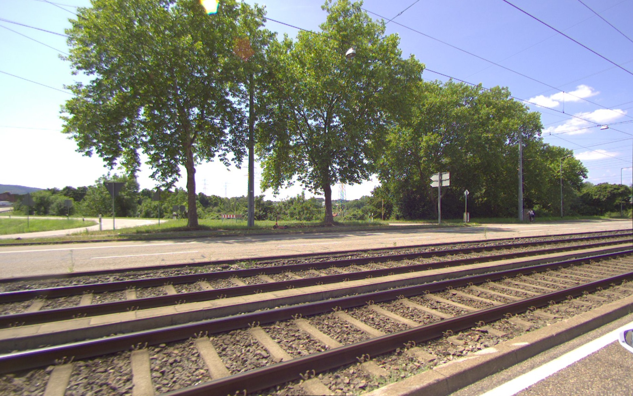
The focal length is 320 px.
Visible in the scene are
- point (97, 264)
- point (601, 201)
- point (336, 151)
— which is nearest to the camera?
point (97, 264)

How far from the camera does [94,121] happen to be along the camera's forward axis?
1753cm

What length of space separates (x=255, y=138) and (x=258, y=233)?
34.6 ft

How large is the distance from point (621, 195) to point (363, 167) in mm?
64001

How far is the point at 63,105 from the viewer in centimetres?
1657

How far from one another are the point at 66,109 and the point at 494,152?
135 ft

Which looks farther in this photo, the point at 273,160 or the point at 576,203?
the point at 576,203

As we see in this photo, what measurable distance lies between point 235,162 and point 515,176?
47465 millimetres

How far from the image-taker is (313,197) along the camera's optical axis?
2007 inches

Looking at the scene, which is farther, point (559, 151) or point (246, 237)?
point (559, 151)

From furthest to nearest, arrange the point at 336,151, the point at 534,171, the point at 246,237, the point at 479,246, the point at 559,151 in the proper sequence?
1. the point at 559,151
2. the point at 534,171
3. the point at 336,151
4. the point at 246,237
5. the point at 479,246

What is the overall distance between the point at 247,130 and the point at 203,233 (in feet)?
27.6

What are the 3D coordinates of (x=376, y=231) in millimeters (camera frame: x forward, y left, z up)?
(19386, -3471, -1802)

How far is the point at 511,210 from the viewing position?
4759 centimetres

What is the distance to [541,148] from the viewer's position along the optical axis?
44667 mm

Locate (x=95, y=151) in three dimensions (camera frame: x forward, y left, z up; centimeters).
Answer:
(1671, 1149, 242)

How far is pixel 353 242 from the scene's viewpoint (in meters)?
13.3

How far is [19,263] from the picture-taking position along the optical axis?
840 cm

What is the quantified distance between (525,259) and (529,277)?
210 centimetres

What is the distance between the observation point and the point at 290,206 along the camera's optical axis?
51.1 m

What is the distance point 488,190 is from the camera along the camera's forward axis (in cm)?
4324

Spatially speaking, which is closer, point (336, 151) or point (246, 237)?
point (246, 237)

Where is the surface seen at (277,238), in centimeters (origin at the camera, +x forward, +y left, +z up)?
(1511, 193, -172)
